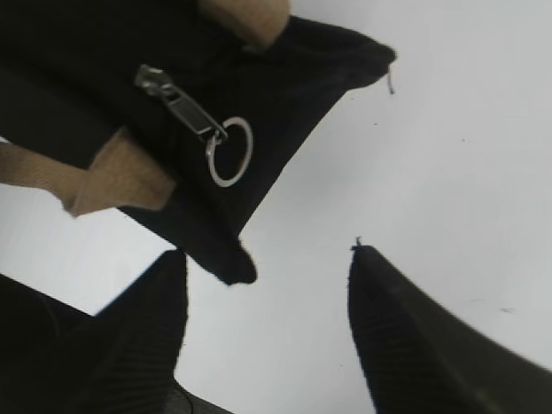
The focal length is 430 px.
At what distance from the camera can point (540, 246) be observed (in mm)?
353

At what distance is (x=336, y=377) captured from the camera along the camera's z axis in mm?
364

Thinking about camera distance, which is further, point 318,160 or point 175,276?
point 318,160

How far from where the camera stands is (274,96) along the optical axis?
0.291 m

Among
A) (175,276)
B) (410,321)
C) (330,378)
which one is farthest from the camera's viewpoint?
(330,378)

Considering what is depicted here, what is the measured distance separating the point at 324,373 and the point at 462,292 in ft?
0.425

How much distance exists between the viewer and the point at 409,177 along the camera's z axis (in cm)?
33.2

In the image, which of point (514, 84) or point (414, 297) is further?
point (514, 84)

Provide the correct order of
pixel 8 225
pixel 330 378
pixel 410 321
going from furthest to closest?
pixel 330 378 → pixel 8 225 → pixel 410 321

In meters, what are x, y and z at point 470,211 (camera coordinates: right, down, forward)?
(0.152, 0.003, 0.342)

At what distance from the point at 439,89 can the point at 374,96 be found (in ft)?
0.159

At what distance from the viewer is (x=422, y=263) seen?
34.8 centimetres

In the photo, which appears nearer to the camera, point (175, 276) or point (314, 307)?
point (175, 276)

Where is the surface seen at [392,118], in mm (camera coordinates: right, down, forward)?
(86, -66, 320)

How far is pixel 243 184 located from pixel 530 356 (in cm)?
28.5

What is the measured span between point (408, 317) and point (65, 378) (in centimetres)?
5.9

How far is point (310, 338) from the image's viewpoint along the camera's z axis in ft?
1.161

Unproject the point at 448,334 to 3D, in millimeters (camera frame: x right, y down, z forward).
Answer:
(31, 23, 79)

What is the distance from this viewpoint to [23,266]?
32.1 cm

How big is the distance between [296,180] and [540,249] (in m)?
0.207

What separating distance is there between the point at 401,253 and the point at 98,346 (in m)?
0.299

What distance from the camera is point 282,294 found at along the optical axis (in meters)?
0.344

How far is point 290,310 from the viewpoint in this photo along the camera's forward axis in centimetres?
34.7
